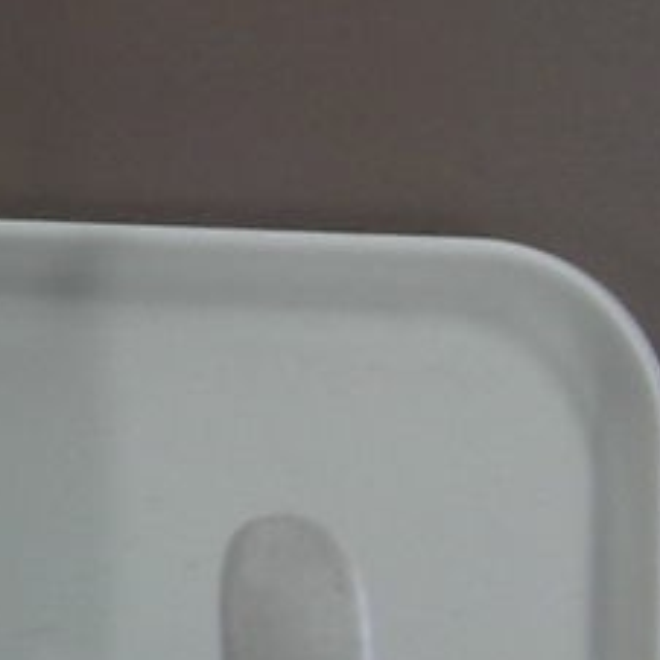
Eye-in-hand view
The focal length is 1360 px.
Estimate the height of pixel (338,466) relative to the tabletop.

Roughly 0.0 inches.

